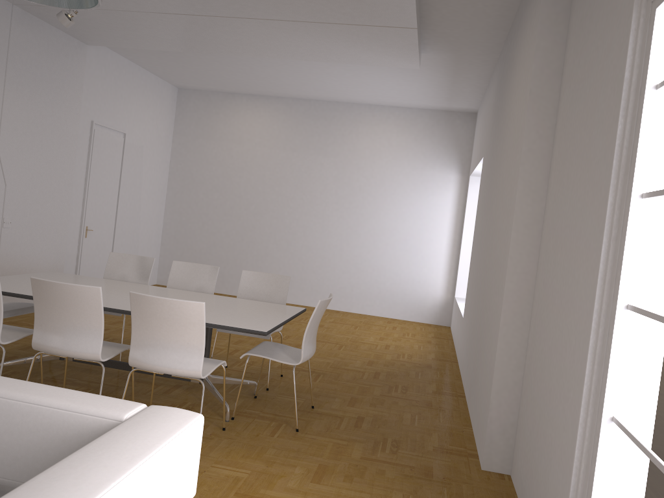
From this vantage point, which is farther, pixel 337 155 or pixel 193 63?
pixel 337 155

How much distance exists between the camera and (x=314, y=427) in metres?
4.12

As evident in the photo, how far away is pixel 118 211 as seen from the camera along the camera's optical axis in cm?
875

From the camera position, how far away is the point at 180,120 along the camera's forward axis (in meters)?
10.2

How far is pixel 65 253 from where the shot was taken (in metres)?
7.31

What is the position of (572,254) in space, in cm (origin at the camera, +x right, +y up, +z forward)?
(117, -9, 279)

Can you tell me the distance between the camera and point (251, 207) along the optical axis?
9.96 metres

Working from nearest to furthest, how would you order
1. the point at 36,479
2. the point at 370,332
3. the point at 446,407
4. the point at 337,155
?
the point at 36,479 < the point at 446,407 < the point at 370,332 < the point at 337,155

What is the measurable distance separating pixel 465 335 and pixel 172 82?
21.6 ft

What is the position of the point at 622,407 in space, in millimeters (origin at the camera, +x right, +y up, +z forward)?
(1027, -603, 2031)

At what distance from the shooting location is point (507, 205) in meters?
4.05

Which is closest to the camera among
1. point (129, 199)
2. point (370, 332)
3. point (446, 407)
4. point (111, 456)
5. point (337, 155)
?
point (111, 456)

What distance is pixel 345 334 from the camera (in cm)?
768

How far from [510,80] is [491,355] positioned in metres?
2.37

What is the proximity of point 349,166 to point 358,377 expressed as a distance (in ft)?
15.7

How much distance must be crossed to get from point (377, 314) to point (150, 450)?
8.28 meters

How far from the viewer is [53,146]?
269 inches

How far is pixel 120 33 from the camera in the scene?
655 centimetres

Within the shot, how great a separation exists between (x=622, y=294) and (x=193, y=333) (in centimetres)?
231

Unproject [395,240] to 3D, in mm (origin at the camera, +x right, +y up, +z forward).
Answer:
(1050, -65, 9544)

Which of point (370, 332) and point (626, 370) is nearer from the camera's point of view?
point (626, 370)

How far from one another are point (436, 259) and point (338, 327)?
2248mm

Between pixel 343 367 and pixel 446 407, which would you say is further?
pixel 343 367
